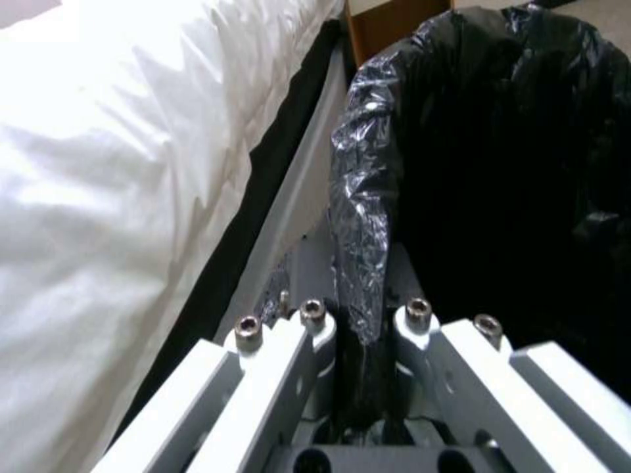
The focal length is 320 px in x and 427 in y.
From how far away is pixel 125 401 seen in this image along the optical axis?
30.7cm

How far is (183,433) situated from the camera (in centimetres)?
6.6

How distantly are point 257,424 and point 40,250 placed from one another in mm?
278

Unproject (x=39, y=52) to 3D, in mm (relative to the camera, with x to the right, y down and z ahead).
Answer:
(-253, -126, 292)

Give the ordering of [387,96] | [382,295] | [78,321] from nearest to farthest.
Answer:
[382,295] → [387,96] → [78,321]

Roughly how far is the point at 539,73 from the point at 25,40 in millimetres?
404

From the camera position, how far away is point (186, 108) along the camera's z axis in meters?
0.407

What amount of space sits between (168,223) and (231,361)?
31.5 cm

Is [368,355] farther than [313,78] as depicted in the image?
No

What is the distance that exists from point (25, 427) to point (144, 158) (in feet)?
0.671

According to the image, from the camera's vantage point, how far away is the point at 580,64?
15.1cm

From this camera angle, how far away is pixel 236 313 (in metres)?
0.527

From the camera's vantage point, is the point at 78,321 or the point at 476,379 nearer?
the point at 476,379

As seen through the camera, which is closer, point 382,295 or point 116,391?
point 382,295

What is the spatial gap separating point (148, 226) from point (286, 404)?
31.6cm

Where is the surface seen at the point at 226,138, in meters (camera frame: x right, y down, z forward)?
(-0.129, -0.107, 0.469)

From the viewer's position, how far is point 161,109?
375 millimetres

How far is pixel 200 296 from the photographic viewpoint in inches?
18.35

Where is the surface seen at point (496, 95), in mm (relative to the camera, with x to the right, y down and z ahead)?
(90, -52, 156)

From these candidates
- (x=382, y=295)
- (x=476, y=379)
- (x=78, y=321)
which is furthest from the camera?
(x=78, y=321)

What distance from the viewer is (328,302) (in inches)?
3.87

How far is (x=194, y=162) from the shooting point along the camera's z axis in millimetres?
408

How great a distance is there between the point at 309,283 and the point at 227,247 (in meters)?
0.460
